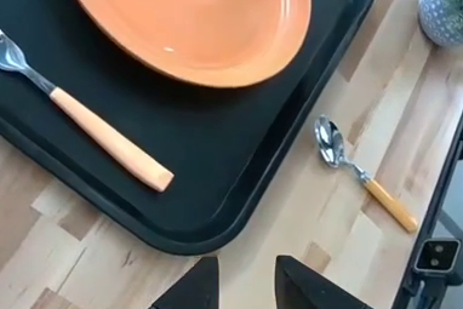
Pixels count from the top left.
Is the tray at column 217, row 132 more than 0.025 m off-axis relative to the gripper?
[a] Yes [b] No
b

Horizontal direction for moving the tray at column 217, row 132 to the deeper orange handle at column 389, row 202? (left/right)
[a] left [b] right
b

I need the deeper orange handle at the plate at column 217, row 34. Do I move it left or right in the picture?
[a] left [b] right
a

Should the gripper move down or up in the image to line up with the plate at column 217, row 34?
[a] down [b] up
b

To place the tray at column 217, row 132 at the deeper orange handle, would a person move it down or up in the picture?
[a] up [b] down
b

